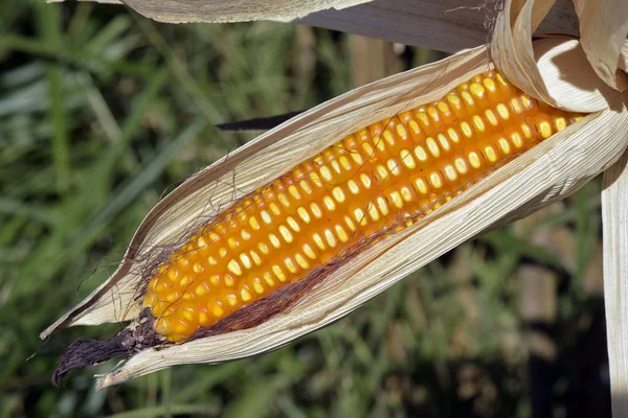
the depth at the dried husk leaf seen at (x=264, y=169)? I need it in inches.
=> 15.4
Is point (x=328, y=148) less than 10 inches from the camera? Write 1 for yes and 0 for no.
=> 0
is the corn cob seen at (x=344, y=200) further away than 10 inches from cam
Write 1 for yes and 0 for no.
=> 1
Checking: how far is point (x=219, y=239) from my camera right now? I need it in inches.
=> 14.8
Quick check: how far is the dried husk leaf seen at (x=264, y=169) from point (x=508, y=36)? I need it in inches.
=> 4.0
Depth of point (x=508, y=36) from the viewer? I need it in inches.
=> 14.3
